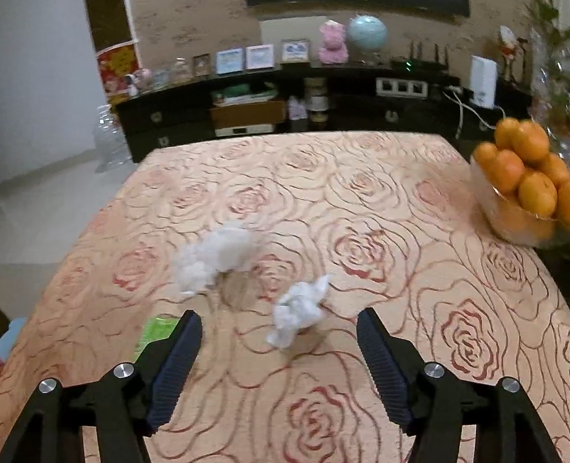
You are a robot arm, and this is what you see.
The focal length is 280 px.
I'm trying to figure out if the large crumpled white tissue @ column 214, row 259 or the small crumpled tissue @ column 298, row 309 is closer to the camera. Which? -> the small crumpled tissue
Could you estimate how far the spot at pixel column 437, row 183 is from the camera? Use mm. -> 378 mm
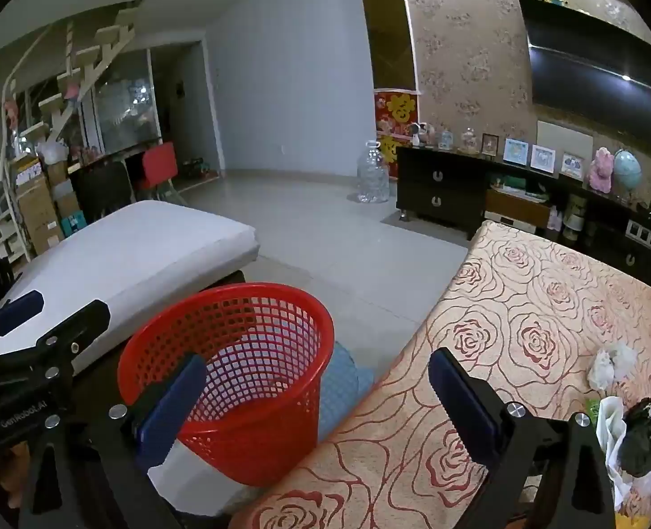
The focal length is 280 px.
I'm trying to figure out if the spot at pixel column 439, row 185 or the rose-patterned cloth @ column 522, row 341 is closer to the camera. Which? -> the rose-patterned cloth @ column 522, row 341
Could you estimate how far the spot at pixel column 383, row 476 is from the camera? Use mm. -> 170 mm
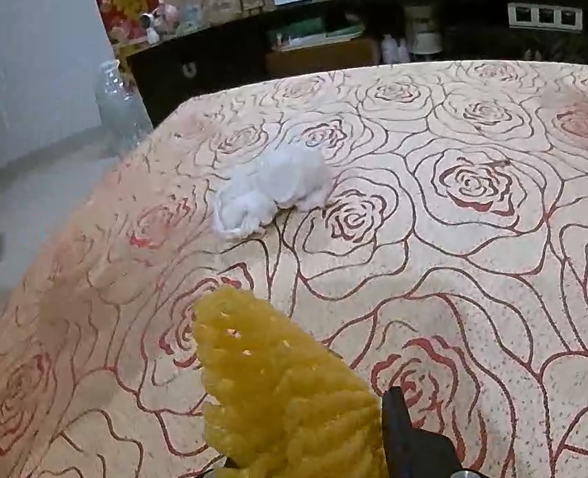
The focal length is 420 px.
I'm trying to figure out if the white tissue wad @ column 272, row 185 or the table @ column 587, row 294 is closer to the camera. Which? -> the table
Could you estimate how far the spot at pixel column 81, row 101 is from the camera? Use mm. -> 2095 mm
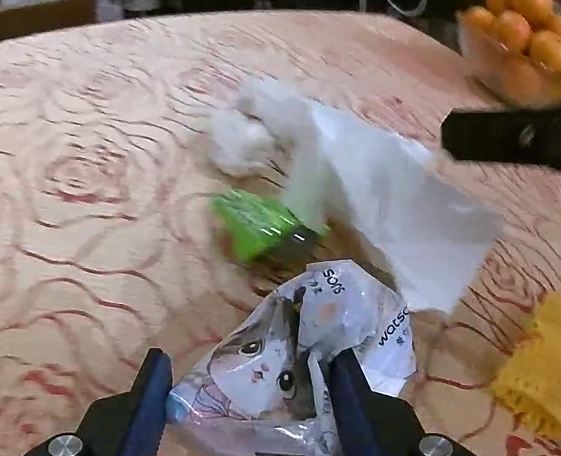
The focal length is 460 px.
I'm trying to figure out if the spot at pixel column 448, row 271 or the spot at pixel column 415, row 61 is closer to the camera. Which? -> the spot at pixel column 448, row 271
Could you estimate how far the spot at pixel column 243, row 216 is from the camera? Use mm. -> 227 mm
